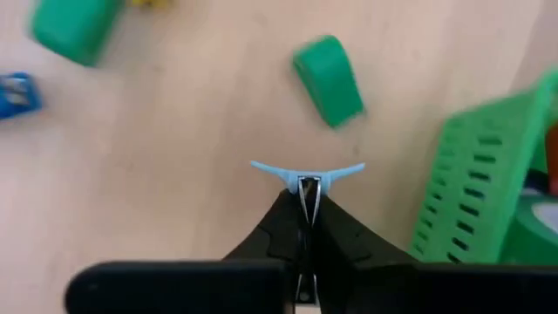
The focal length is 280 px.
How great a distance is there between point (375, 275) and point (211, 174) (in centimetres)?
10.1

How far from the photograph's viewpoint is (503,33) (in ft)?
0.483

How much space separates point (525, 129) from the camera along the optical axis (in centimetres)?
9.8

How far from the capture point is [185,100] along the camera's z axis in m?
0.130

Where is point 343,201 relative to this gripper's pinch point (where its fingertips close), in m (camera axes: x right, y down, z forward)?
(0.023, 0.004, 0.038)

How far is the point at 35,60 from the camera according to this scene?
120 mm

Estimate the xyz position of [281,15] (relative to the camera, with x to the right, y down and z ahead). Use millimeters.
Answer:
(1, -66, 131)

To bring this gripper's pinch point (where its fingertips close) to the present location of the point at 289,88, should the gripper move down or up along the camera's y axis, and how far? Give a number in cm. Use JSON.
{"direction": "up", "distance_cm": 5.2}

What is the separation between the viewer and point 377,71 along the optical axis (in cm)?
14.1

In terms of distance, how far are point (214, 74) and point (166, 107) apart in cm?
2.7

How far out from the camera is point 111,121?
0.127 metres

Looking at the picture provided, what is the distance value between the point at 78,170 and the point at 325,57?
0.396 feet

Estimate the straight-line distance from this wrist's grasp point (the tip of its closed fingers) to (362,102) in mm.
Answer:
55

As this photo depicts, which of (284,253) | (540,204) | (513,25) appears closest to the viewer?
(284,253)

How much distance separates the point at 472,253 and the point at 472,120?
6.2cm

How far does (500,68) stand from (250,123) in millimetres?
137

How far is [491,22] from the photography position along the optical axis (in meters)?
0.145

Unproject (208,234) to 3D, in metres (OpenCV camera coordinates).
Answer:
(-0.035, 0.038, 0.140)

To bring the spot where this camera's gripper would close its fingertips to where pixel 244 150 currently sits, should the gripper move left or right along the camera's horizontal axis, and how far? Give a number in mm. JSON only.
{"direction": "left", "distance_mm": 27}

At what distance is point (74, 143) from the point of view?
0.413 feet

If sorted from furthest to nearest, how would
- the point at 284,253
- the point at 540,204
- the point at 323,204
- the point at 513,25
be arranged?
the point at 513,25 → the point at 540,204 → the point at 323,204 → the point at 284,253

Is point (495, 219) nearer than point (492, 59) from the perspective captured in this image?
Yes

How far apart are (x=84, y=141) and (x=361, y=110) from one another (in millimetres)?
127

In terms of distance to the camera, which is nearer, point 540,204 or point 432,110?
point 540,204

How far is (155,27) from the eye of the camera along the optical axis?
12.4cm

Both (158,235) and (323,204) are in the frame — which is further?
(158,235)

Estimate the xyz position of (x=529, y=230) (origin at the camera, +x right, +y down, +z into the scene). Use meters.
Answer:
(0.090, 0.026, 0.100)
